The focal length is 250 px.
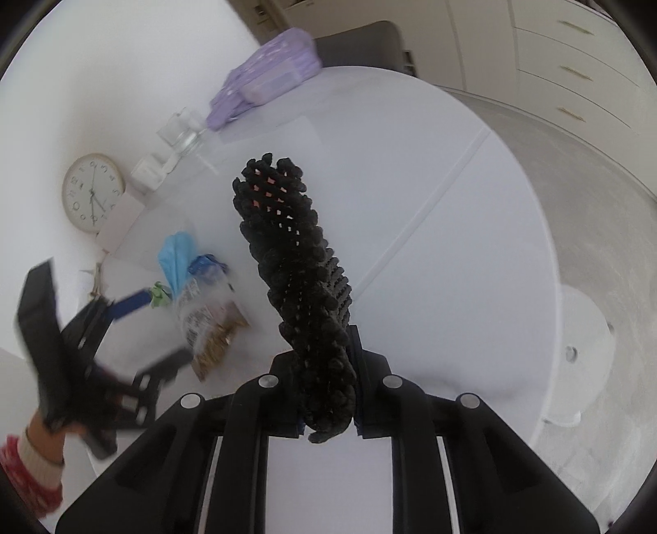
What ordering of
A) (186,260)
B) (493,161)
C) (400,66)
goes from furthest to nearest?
(400,66), (186,260), (493,161)

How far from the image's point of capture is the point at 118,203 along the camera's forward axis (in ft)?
1.71

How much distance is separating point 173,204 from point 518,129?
1744 millimetres

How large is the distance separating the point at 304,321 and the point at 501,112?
186.7 centimetres

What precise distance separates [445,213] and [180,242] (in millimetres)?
326

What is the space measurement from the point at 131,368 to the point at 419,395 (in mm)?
471

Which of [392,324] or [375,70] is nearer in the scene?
[392,324]

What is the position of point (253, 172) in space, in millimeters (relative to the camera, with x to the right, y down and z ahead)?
(-28, -37, 87)

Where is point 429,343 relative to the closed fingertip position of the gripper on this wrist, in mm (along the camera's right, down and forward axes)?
(76, 19, 48)

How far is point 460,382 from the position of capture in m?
0.15

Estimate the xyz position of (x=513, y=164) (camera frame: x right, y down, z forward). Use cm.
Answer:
(20.0, -11.5, 20.1)

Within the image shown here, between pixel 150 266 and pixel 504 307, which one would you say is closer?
pixel 504 307

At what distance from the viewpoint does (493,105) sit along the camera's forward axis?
1.16 metres

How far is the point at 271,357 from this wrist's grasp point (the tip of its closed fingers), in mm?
120

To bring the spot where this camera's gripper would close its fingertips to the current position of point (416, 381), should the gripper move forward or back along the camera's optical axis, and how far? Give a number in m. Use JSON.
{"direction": "forward", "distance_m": 0.039}

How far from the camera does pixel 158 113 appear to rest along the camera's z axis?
21.42 inches

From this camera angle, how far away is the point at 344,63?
0.46 metres

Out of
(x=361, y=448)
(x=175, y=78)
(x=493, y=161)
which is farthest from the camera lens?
(x=175, y=78)

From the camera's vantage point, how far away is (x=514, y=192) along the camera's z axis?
0.19 meters

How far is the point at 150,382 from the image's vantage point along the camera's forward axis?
0.13 metres

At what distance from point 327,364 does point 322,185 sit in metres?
0.26

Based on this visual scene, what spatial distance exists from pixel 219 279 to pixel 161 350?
17.1 cm

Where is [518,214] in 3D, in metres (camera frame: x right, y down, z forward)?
(0.177, -0.052, 0.182)

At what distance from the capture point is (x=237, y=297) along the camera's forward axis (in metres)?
0.28

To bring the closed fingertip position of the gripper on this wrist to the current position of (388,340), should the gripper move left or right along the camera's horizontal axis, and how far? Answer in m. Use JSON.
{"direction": "right", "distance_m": 0.047}

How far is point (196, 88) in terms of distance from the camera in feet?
1.90
